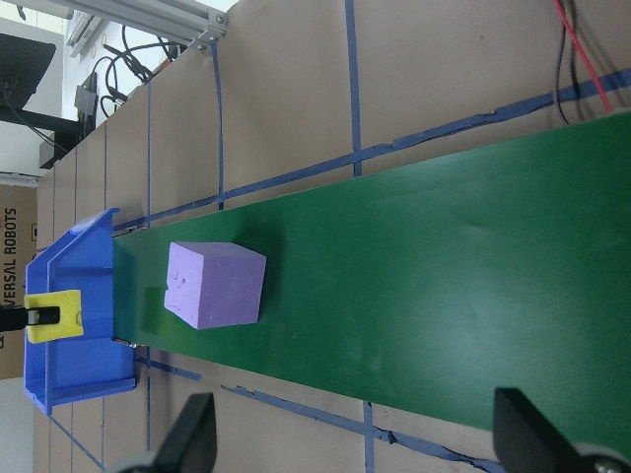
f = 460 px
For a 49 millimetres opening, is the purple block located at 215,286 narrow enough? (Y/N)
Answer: N
